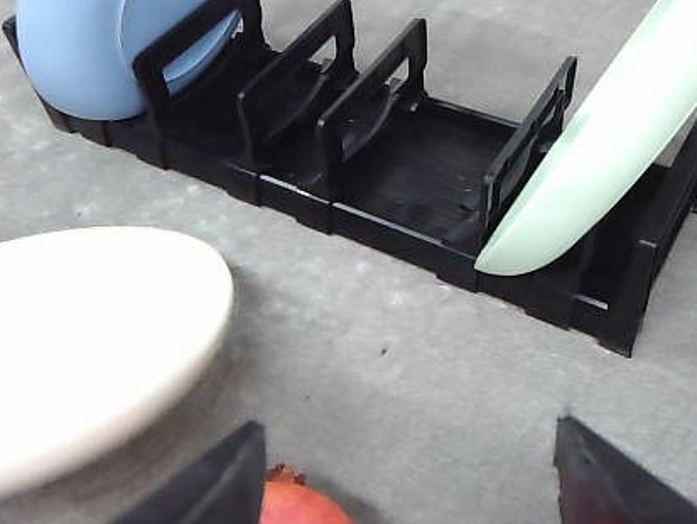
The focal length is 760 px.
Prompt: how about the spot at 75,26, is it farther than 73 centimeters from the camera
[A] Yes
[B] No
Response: B

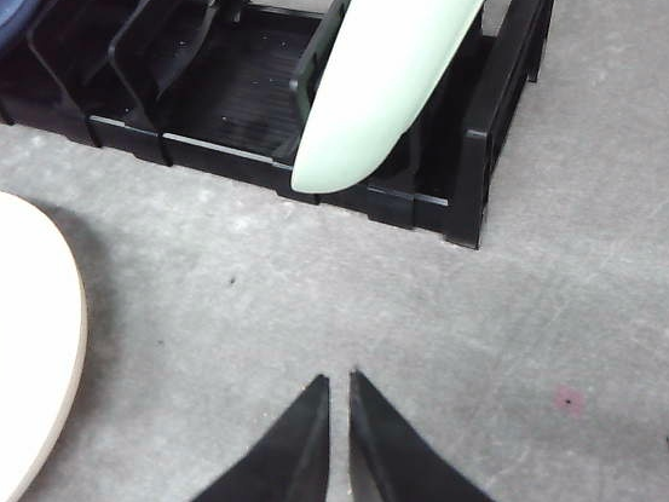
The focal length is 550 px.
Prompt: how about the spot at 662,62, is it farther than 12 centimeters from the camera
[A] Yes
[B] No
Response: A

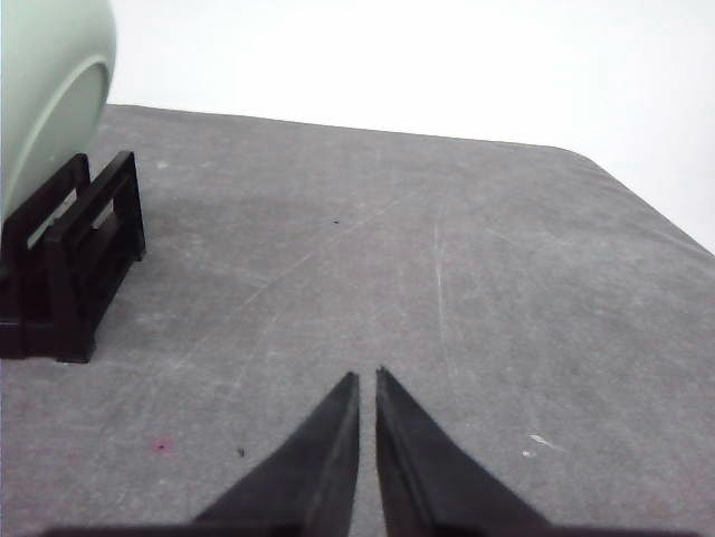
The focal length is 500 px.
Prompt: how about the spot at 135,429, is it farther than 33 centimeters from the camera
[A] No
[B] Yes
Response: A

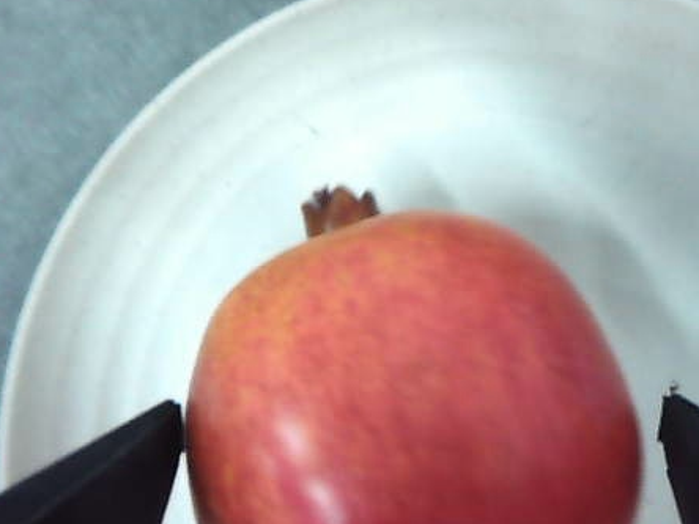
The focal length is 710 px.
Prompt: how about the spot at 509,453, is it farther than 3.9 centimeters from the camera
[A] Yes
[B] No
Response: A

